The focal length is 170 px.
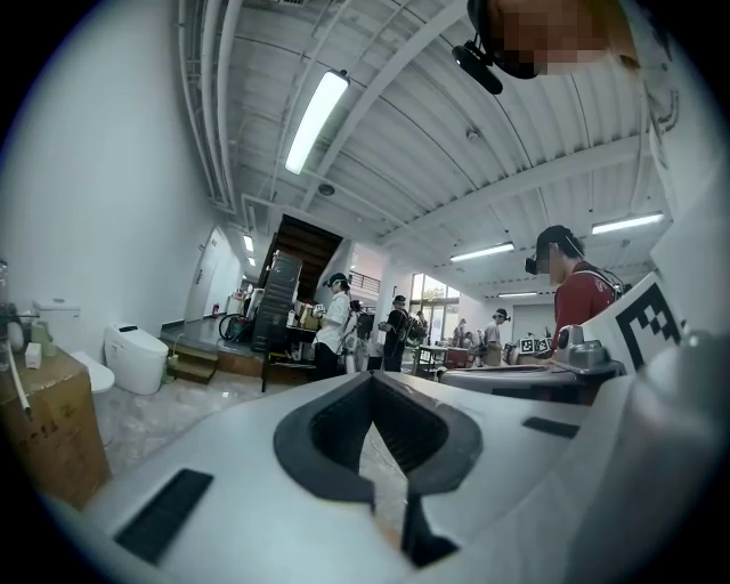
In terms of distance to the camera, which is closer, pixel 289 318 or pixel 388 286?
pixel 289 318

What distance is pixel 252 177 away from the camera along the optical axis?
2.047m

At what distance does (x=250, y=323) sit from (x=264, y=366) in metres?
1.237

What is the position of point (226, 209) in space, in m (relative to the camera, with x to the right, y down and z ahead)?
(-2.441, -1.385, 2.340)

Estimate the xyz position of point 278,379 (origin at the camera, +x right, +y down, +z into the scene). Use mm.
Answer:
(-1259, 1290, 2137)

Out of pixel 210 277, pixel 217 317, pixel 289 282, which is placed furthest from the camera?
pixel 217 317

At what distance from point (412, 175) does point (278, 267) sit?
7.665ft

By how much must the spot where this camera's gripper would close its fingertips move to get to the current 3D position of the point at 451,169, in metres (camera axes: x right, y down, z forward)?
(0.912, -1.370, 1.451)

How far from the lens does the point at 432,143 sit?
1.317 meters

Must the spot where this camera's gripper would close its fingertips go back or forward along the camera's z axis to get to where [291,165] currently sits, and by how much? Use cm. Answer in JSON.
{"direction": "forward", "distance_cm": 137.7}

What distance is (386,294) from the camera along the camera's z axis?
3375 millimetres

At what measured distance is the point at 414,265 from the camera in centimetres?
388.6

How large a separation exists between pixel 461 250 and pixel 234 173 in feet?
13.844

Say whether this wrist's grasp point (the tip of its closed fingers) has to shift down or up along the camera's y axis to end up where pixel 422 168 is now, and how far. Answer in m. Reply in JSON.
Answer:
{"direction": "up", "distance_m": 1.408}

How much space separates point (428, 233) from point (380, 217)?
0.907 m

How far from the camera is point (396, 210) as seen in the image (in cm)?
249.3

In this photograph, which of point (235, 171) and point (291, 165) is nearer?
point (291, 165)

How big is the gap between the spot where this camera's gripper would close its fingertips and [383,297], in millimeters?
3270

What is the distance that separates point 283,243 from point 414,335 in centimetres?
292.4

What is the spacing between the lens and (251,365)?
2.001 meters

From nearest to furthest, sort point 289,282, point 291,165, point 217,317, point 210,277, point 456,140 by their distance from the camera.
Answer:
point 456,140 < point 291,165 < point 289,282 < point 210,277 < point 217,317

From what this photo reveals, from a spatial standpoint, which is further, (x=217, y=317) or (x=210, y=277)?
(x=217, y=317)

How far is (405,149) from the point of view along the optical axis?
1467 millimetres

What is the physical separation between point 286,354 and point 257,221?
2.761 meters

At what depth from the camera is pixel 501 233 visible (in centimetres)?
234.8

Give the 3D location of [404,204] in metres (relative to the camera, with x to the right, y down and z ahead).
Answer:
(0.537, -1.225, 2.328)

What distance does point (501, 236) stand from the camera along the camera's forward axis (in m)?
2.430
